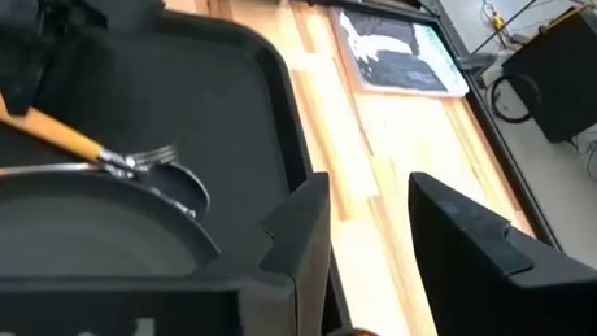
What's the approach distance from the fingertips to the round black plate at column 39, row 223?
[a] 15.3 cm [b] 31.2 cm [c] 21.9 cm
a
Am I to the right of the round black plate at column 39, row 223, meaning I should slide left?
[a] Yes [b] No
a
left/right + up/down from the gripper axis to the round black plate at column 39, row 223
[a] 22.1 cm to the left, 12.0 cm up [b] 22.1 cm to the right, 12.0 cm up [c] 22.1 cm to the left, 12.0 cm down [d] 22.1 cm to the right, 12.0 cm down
c
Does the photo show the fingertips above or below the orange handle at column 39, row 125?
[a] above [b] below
b
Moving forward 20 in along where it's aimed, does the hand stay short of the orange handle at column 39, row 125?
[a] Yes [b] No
b
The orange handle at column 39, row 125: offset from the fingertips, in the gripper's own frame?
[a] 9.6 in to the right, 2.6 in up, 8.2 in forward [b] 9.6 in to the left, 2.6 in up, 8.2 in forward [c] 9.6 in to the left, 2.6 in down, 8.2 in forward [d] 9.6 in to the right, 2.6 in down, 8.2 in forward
c
